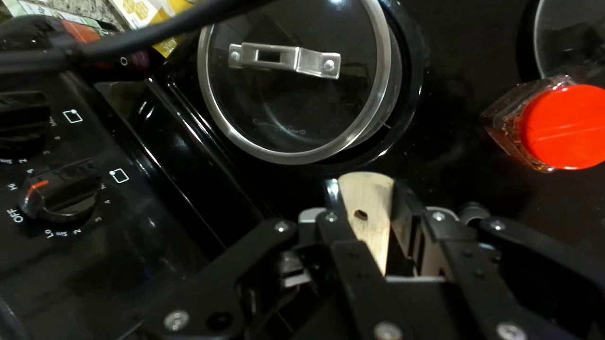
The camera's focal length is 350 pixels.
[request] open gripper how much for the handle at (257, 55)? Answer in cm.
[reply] 1.7
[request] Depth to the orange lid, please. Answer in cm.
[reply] 22.8
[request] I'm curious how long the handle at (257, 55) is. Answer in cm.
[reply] 9.7
